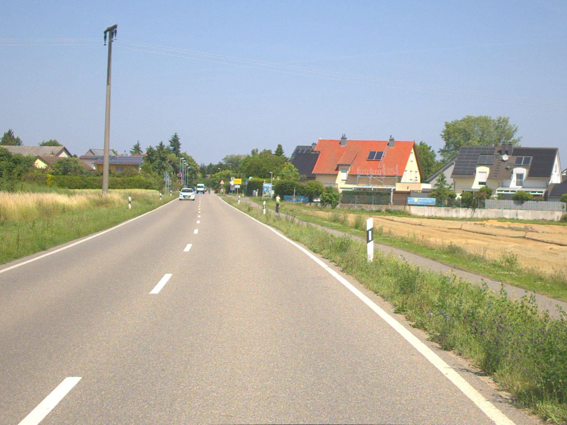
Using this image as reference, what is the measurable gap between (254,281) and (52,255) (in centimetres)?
800

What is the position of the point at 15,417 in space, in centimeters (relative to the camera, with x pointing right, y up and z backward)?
(-178, -135, -811)

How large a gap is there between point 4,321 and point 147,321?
5.22 feet

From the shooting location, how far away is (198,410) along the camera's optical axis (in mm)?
8415

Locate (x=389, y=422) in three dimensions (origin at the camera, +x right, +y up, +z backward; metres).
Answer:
(0.70, -1.39, -8.06)

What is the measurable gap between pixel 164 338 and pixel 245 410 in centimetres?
410

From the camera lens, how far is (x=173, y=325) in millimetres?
13638

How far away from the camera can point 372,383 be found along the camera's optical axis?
9.72 meters

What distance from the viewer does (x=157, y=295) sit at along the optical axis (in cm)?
1723

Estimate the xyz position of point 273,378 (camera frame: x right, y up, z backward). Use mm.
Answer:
(-80, -1340, -9851)

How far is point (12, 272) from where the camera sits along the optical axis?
70.0 feet

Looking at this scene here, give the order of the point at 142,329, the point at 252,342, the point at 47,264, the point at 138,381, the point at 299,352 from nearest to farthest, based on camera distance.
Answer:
the point at 138,381, the point at 299,352, the point at 252,342, the point at 142,329, the point at 47,264

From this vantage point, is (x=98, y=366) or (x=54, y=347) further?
(x=54, y=347)

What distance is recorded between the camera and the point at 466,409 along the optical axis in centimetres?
853

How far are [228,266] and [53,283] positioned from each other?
5.52 metres

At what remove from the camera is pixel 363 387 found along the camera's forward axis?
9468mm

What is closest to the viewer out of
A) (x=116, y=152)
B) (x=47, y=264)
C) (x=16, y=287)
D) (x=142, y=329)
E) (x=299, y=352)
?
(x=299, y=352)

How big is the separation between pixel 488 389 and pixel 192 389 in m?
2.30

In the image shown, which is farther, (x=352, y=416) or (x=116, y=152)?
(x=116, y=152)

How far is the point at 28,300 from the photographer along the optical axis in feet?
53.7

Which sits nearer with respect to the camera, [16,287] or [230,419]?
[230,419]

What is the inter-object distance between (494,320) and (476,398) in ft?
10.5

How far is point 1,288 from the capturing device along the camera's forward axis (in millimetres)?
17895
